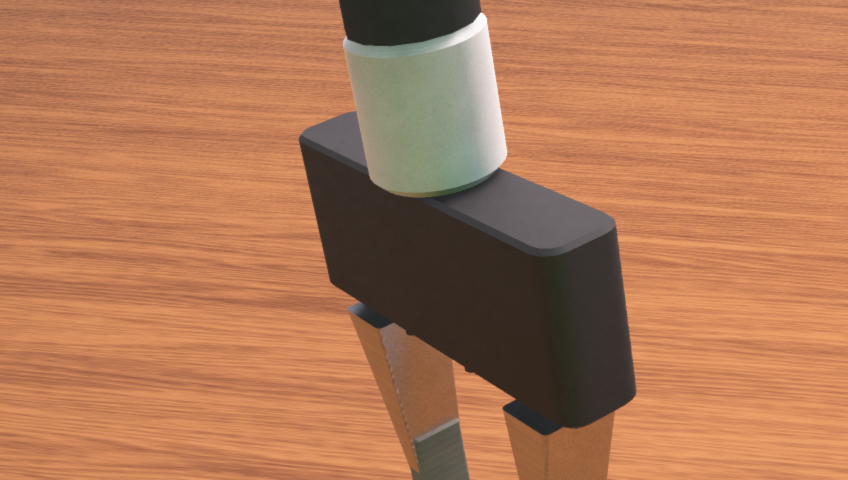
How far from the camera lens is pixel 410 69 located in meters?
0.414

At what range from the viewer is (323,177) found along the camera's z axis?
0.490m

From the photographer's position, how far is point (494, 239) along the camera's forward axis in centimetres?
40.8

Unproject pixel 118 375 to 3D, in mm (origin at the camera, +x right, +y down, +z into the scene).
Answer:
(-272, 121, 1318)

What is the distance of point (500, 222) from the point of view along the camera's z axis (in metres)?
0.411

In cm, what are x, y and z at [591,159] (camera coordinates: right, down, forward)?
(20.1, -9.7, 178.0)

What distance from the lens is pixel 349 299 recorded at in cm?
145.0

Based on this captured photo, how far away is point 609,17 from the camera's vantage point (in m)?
2.310

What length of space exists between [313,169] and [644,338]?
925 millimetres

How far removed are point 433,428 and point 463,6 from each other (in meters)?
0.173

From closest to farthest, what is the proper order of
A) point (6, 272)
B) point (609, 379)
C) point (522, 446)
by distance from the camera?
point (609, 379) < point (522, 446) < point (6, 272)

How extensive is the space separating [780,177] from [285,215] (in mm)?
579

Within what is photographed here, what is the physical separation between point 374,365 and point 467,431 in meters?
0.729

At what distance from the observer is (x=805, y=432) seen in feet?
4.051

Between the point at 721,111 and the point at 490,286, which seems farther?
the point at 721,111

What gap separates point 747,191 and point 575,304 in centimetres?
133.6

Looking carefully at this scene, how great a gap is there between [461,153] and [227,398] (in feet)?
2.919

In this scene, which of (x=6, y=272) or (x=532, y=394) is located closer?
(x=532, y=394)

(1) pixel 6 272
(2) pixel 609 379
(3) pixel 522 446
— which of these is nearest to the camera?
(2) pixel 609 379

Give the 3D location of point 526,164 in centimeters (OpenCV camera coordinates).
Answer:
(12.2, -9.0, 176.5)

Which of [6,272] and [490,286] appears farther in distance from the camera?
[6,272]

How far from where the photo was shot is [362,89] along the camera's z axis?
0.425 m

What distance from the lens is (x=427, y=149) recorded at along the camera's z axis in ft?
1.393
